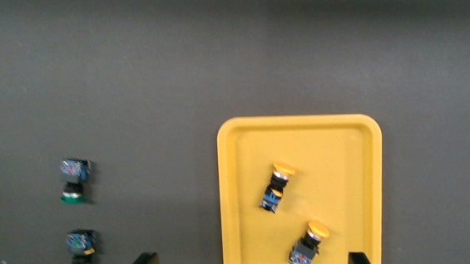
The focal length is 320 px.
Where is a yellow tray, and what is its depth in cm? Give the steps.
Location: (333, 149)
Endpoints: (221, 212), (380, 212)
Apparent size = 380 - 221 = 159 px
Actual size ≈ 26.4 cm
Depth = focal length × actual size / apparent size = 320 × 26.4 / 159 = 53.1 cm
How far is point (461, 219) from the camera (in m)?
0.539
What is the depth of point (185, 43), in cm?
55.3
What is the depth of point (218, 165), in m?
0.534
